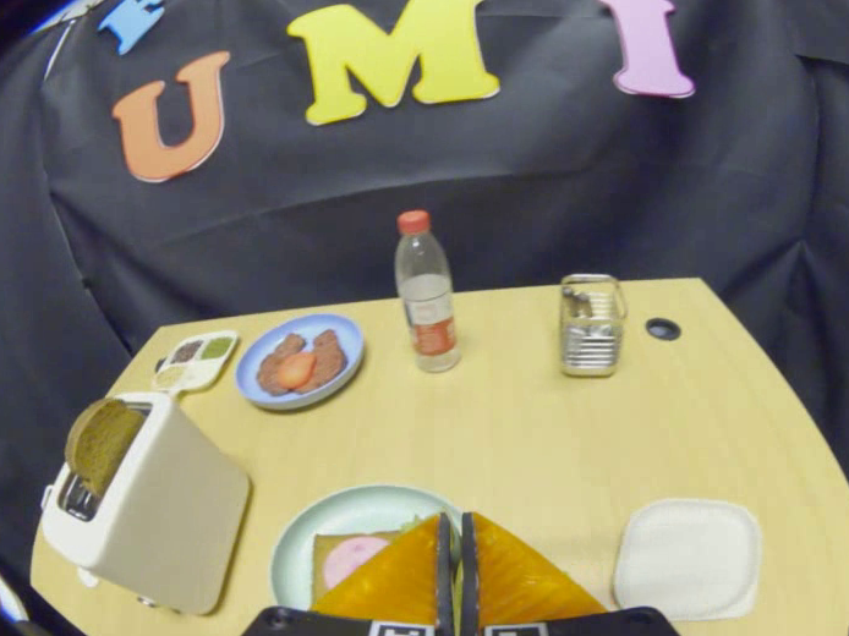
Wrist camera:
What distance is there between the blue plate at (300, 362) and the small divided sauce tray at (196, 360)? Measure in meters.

Around 0.244 meters.

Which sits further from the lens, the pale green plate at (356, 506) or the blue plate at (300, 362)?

The blue plate.

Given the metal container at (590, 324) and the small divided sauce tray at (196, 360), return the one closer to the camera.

The metal container.

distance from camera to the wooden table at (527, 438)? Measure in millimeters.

Around 407 millimeters.

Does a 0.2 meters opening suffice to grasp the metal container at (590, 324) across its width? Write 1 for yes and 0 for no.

1

